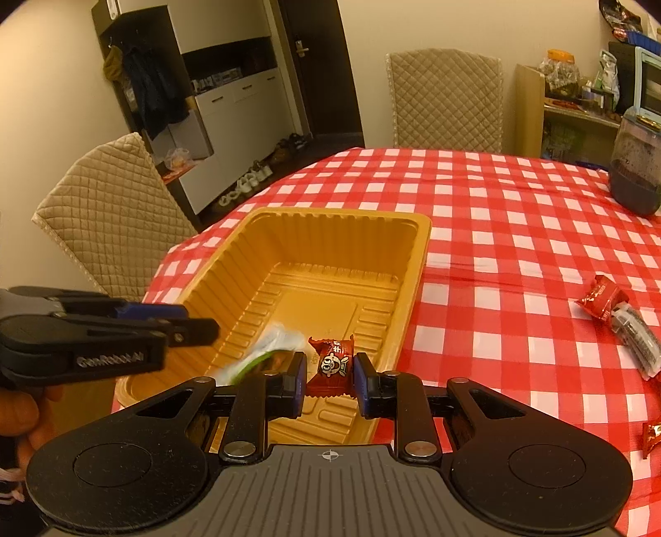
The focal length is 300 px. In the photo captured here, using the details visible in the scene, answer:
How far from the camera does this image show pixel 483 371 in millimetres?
232

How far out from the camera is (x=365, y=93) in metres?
1.216

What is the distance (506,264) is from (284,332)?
0.254 m

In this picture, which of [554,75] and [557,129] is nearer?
[554,75]

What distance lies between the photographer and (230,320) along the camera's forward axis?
32.1cm

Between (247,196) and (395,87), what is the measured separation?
62.99 inches

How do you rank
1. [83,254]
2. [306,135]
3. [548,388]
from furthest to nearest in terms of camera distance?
1. [306,135]
2. [83,254]
3. [548,388]

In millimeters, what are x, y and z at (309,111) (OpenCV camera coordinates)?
(-211, -1864, 2939)

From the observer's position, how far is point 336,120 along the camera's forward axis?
291.1 cm

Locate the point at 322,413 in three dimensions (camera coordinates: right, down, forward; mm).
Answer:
(-6, 104, 237)

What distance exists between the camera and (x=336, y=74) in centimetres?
253.4

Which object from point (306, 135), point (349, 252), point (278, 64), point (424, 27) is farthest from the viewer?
point (306, 135)

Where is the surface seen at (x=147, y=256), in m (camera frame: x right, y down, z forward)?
(-0.563, -0.088, 0.838)

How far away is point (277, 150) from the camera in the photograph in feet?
8.871

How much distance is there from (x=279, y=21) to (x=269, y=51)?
35.3 cm

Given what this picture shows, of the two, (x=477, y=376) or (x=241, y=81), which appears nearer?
(x=477, y=376)

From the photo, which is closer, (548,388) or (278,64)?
(548,388)

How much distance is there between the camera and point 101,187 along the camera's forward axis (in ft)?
2.200

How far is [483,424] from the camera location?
0.062 metres

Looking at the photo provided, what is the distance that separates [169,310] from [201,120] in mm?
2218

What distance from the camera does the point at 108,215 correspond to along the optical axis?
0.698 meters

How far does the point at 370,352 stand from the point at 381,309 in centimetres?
5.1

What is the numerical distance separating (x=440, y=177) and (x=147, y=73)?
6.880 feet
